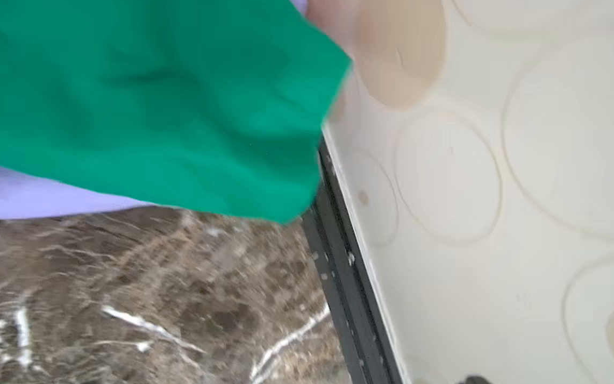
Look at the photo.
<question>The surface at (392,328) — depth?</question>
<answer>40.4 cm.</answer>
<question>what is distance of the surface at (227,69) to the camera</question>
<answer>24.7 cm.</answer>
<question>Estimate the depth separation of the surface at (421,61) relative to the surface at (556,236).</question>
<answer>4.8 cm.</answer>
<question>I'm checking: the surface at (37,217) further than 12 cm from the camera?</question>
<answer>Yep.</answer>
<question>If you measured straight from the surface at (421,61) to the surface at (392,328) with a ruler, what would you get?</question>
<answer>26.2 cm.</answer>
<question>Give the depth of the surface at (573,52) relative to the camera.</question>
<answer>19.6 cm.</answer>
